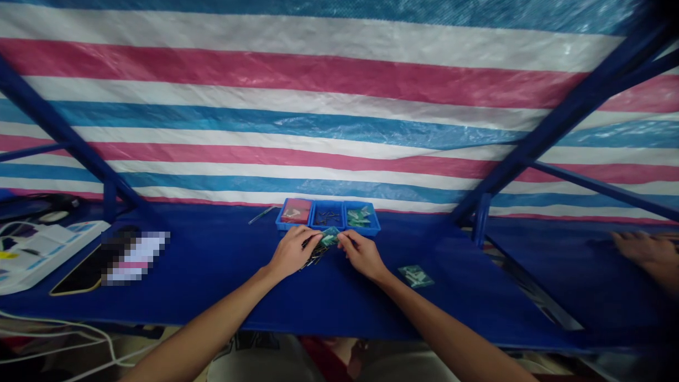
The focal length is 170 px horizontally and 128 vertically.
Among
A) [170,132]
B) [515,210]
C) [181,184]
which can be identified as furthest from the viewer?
[515,210]

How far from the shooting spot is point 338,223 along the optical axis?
547 mm

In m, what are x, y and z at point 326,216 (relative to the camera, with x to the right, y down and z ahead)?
(-0.045, 0.111, 0.573)

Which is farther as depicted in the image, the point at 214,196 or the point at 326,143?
the point at 214,196

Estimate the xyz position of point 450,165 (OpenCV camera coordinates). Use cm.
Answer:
(30.7, -9.5, 54.3)

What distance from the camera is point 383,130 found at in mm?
454

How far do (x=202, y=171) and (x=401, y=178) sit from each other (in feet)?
2.071

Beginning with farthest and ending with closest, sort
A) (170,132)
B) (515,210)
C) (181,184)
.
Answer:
(515,210) > (181,184) > (170,132)

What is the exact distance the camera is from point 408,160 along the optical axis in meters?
0.534

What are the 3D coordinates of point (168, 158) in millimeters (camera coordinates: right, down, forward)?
(-514, -130, 445)

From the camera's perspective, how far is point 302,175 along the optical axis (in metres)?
0.563

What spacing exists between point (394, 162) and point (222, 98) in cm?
50.3

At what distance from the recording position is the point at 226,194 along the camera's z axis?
558 millimetres

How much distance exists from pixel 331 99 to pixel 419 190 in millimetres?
439

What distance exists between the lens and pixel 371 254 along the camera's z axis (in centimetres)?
38.6

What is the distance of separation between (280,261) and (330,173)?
36.1cm

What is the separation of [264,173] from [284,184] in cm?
8.4

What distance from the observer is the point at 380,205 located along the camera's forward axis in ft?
2.090

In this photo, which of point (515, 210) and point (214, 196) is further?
point (515, 210)

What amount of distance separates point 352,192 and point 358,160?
0.508ft

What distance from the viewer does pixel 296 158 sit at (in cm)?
51.8

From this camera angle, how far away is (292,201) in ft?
1.843
